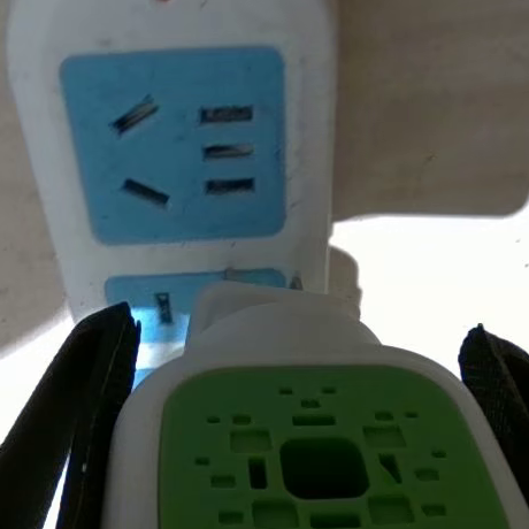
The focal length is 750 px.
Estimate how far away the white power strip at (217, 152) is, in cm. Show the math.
True size: about 5.2 cm
Opposite edges: (28, 152), (331, 152)
Apparent size = 331 - 28 = 303 px
Depth = focal length * true size / apparent size = 750 * 5.2 / 303 = 12.9 cm
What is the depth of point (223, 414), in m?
0.09
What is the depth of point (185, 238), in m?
0.14
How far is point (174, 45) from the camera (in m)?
0.11
